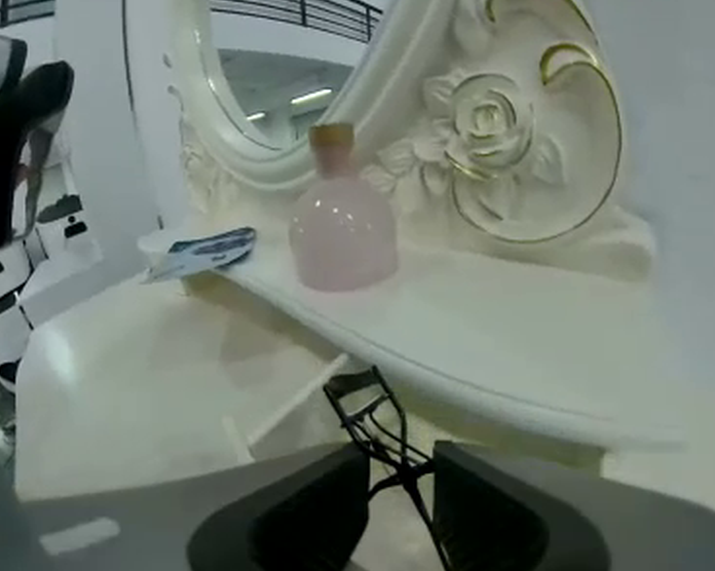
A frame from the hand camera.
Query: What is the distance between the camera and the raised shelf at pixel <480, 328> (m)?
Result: 0.14 m
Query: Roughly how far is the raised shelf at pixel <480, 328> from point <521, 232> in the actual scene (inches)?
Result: 4 in
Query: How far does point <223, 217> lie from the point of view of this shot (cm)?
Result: 47 cm
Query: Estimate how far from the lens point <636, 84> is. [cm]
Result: 11 cm
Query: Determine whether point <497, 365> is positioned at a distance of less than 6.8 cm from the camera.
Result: No
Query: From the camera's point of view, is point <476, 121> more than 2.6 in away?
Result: Yes
